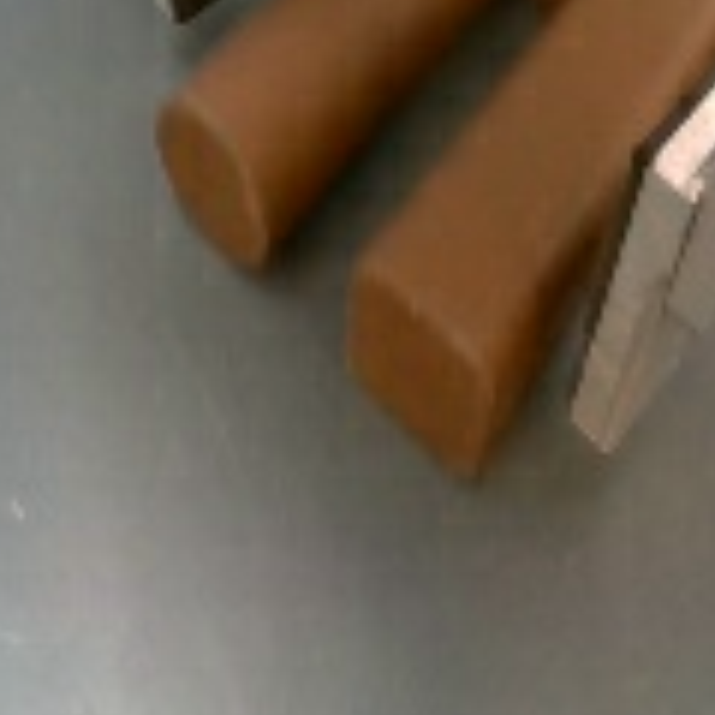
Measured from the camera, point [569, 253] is 13.2 cm away.
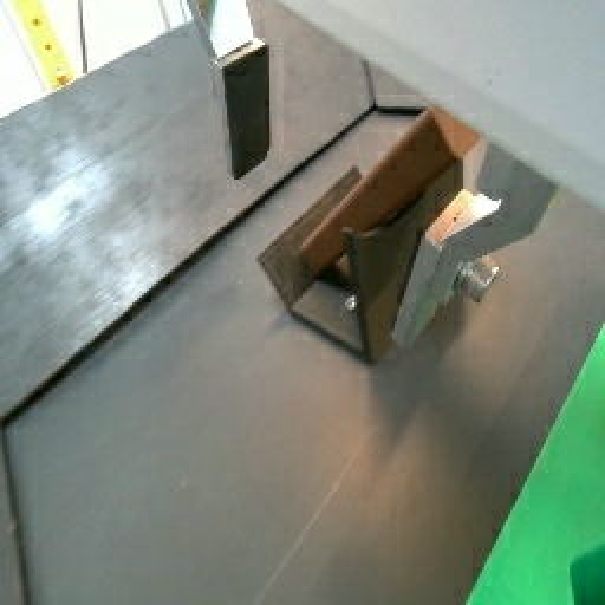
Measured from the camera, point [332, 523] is 18.4 cm away.
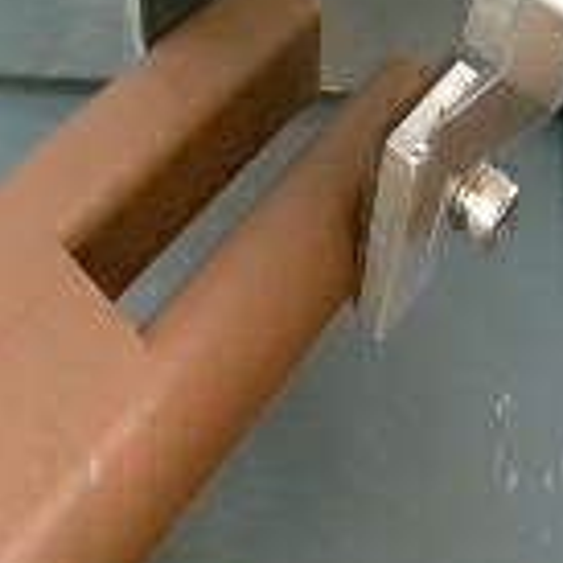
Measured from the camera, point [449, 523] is 21.4 cm away.
